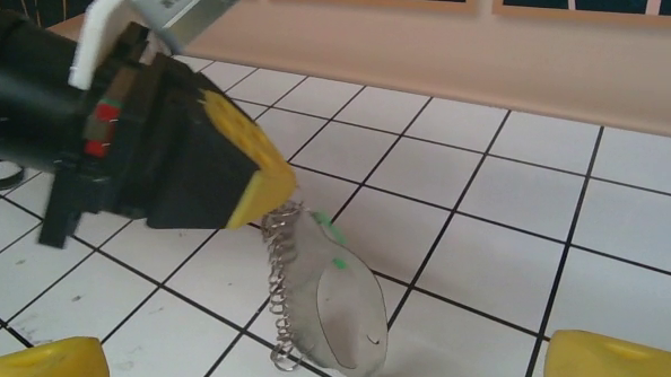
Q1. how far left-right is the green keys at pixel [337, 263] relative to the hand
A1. Right by 1.0 centimeters

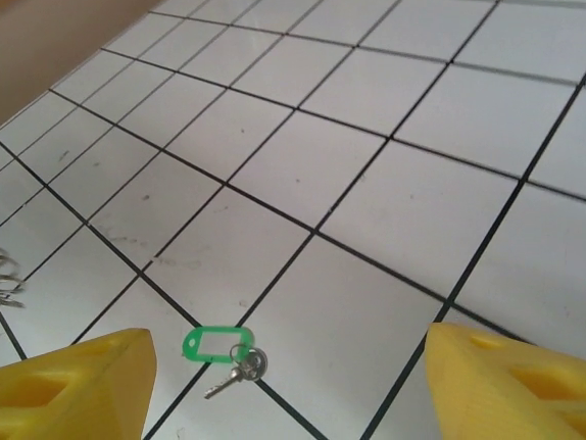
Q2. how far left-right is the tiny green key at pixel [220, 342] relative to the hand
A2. Left by 4.1 centimeters

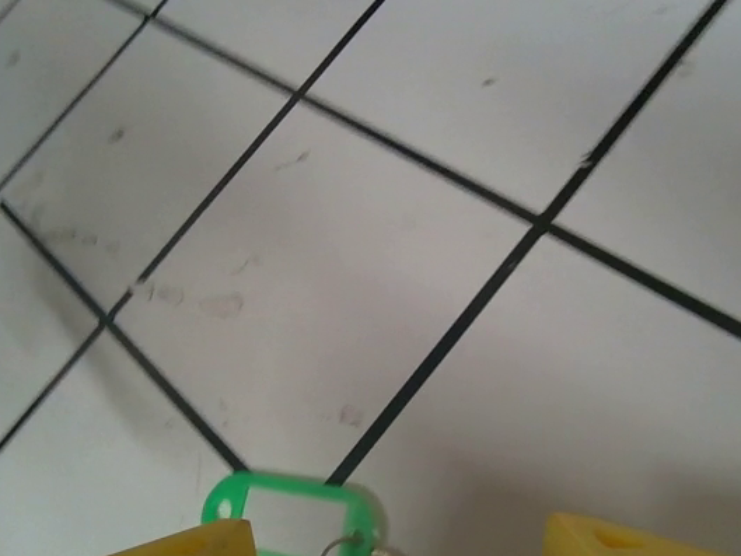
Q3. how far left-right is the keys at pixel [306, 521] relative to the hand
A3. Left by 2.2 centimeters

